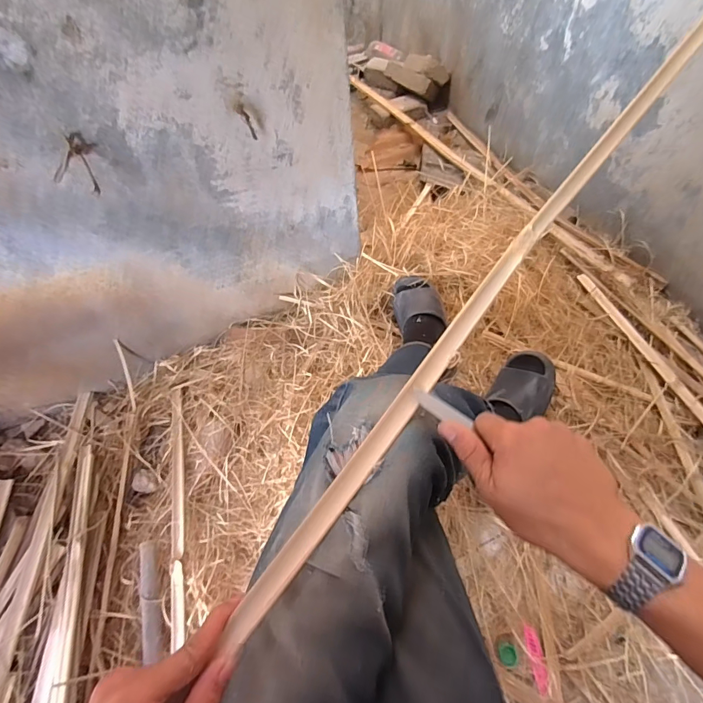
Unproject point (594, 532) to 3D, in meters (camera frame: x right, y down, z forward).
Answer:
(0.170, 0.124, 0.285)

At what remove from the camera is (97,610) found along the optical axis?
791 mm

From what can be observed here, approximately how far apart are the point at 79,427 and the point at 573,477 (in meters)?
1.046

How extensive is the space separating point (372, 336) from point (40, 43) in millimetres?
729

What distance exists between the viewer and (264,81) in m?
0.632

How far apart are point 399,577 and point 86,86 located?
706 mm

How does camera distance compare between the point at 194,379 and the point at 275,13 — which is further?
the point at 194,379

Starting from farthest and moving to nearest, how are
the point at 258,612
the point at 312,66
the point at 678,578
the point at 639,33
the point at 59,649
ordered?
1. the point at 639,33
2. the point at 59,649
3. the point at 312,66
4. the point at 258,612
5. the point at 678,578

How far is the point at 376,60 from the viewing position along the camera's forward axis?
64.16 inches

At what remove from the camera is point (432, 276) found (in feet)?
3.386

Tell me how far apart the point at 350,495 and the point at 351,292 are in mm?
695

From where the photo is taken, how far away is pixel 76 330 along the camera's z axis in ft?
2.937

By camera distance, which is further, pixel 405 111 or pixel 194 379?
pixel 405 111

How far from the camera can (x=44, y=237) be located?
2.322 feet

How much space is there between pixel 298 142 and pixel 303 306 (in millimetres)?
393

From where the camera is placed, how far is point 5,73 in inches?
20.57

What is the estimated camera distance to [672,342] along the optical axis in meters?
0.919

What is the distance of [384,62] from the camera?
5.170ft

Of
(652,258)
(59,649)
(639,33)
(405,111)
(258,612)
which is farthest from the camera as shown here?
(405,111)

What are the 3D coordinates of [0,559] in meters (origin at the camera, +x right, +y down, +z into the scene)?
(-0.667, 0.393, 0.852)

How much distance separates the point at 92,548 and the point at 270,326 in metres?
0.556

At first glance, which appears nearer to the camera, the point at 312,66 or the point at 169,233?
the point at 312,66

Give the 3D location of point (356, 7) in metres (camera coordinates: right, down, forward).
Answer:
(0.026, -1.535, 1.754)
